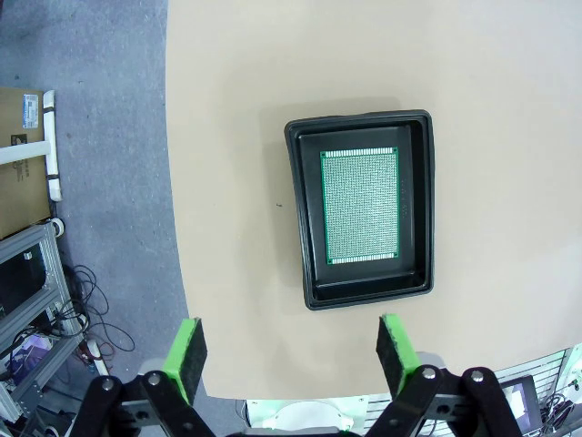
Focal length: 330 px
Depth comparison of the BCB at pixel (360, 208) and the surface at (127, 203): the farther is the surface at (127, 203).
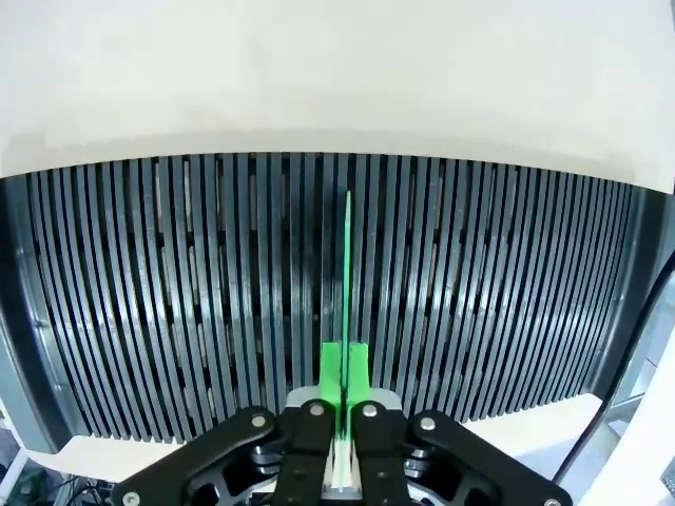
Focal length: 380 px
Depth comparison of the rack at pixel (159, 294) and the surface at (461, 341): the farther is the surface at (461, 341).
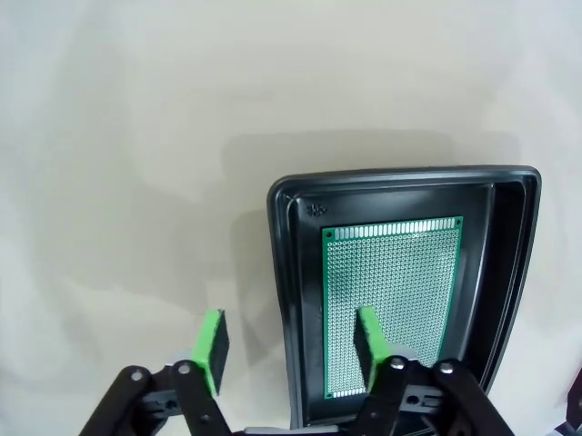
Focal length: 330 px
Depth comparison of the surface at (240, 12) and the BCB at pixel (391, 300): the farther is the BCB at pixel (391, 300).
